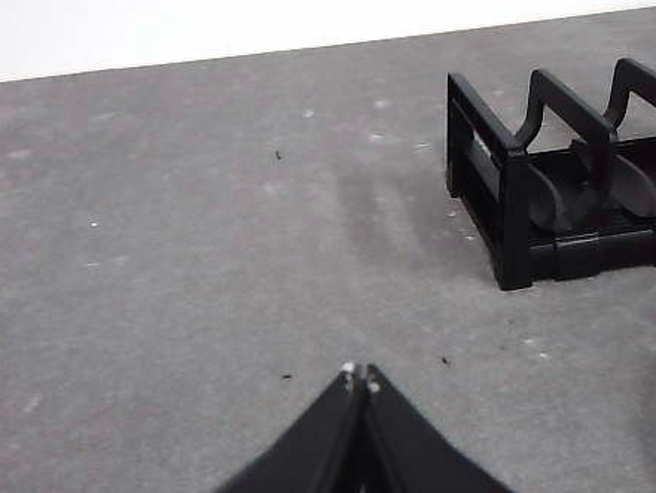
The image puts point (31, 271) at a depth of 403 mm.
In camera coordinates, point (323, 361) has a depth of 311 mm.
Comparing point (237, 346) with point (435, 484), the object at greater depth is point (237, 346).
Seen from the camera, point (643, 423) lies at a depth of 261 mm.
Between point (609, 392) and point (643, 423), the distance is 19 mm.
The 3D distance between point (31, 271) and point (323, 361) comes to 196 mm.
